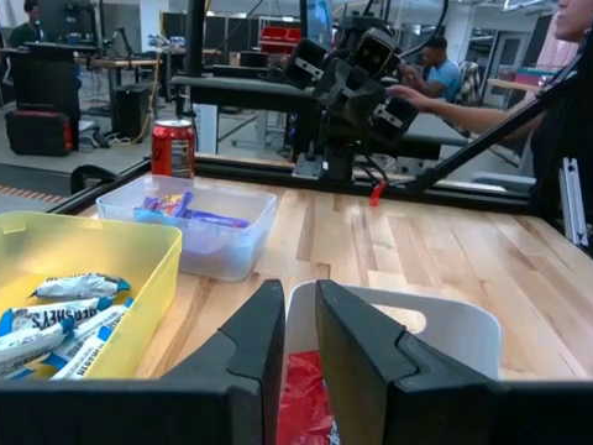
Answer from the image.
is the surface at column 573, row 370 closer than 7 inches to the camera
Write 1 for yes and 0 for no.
0
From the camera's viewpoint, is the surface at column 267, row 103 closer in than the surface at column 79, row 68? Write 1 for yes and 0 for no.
1
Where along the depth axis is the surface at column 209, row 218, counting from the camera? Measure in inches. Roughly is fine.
The camera is 19 inches from the surface at column 209, row 218.
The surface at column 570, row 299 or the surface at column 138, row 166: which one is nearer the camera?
The surface at column 570, row 299.
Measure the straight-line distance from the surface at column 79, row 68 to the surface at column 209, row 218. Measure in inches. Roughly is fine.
Somewhere around 174 inches.
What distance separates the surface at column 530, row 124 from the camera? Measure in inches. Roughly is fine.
Roughly 30 inches.
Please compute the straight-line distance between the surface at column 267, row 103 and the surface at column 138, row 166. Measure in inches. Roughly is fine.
18 inches
